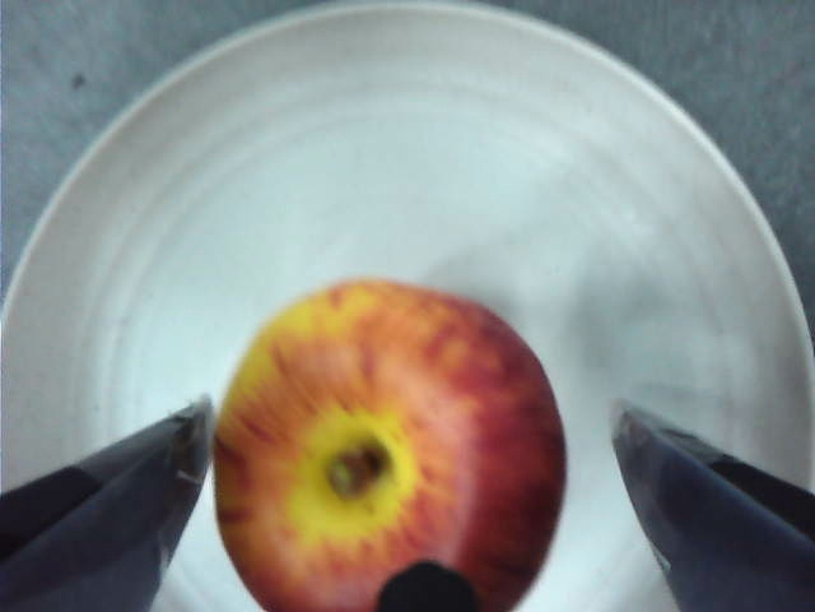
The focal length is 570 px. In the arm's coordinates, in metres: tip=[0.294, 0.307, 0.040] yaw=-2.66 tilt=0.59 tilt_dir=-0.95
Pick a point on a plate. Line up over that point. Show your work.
Plate: at (446, 166)
Spot straight below the gripper: (417, 415)
Offset right in the image ≈ 0.006 m
Offset up in the image ≈ 0.074 m
Image right, in the arm's axes = (cos(yaw), sin(yaw)) = (cos(-2.66), sin(-2.66)) = (-0.886, -0.463)
Image up, in the arm's axes = (-sin(yaw), cos(yaw)) = (0.463, -0.886)
Move = offset right × image right + offset up × image up = 0.006 × (-0.886, -0.463) + 0.074 × (0.463, -0.886) = (0.029, -0.068) m
Goal = tip + move = (0.294, 0.307) + (0.029, -0.068) = (0.323, 0.239) m
Length of the move = √(0.029² + (-0.068)²) = 0.074 m
Lined up already (within 0.02 m)? 0.074 ≥ 0.02, so no
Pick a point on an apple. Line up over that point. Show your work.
Apple: at (389, 441)
Spot straight below the gripper: (417, 415)
Offset right in the image ≈ -0.001 m
Offset up in the image ≈ -0.005 m
Image right, in the arm's axes = (cos(yaw), sin(yaw)) = (cos(-2.66), sin(-2.66)) = (-0.886, -0.463)
Image up, in the arm's axes = (-sin(yaw), cos(yaw)) = (0.463, -0.886)
Move = offset right × image right + offset up × image up = -0.001 × (-0.886, -0.463) + (-0.005) × (0.463, -0.886) = (-0.001, 0.005) m
Goal = tip + move = (0.294, 0.307) + (-0.001, 0.005) = (0.293, 0.312) m
Length of the move = √((-0.001)² + 0.005²) = 0.005 m
Lined up already (within 0.02 m)? 0.005 < 0.02, so yes
